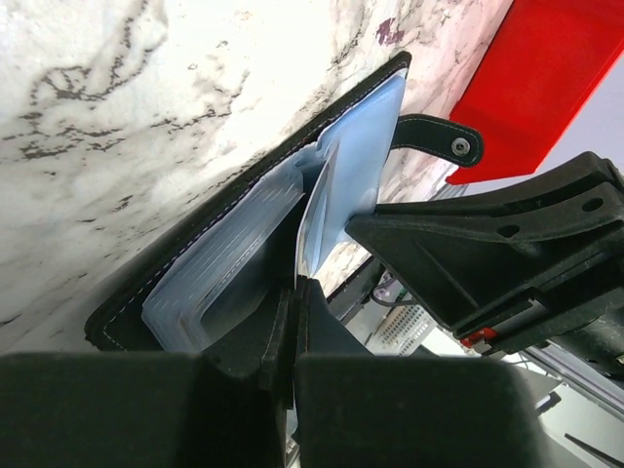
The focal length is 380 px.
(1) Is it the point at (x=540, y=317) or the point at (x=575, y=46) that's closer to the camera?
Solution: point at (x=540, y=317)
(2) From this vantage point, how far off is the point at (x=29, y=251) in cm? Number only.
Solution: 7.2
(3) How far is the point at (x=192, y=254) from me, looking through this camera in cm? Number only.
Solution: 10.7
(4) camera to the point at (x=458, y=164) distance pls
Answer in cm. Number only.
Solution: 20.0
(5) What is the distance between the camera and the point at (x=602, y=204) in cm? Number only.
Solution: 16.0
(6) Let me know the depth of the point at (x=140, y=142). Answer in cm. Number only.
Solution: 7.9
